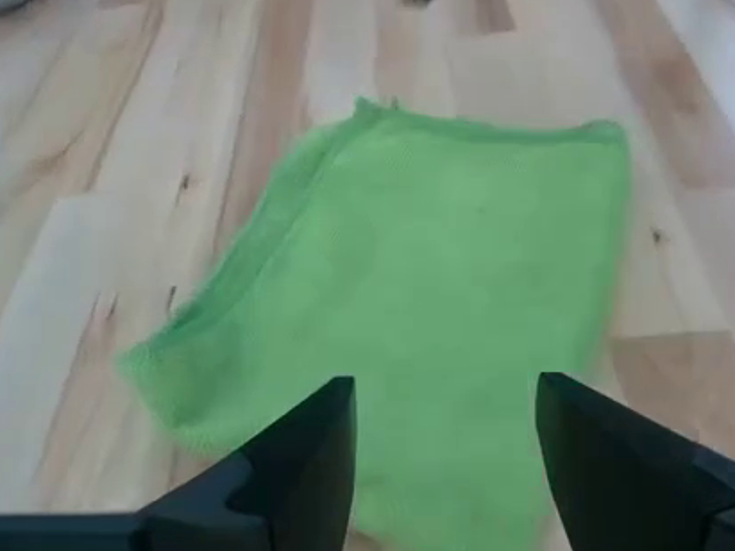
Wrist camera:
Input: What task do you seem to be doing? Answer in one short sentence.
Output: I seem to be handling a green cloth on a wooden surface, perhaps to pick it up or fold it.
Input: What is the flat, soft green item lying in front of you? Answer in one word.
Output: Cloth
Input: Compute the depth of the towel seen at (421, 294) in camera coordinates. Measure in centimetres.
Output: Around 23.9 cm.
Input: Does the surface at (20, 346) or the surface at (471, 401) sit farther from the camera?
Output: The surface at (20, 346).
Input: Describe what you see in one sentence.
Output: A green cloth lies on a light wooden surface, with the two dark fingers of my gripper open at the bottom of the view.
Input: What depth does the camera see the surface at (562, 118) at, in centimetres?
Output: Around 29.9 cm.
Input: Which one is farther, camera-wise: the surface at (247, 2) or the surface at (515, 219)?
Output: The surface at (247, 2).
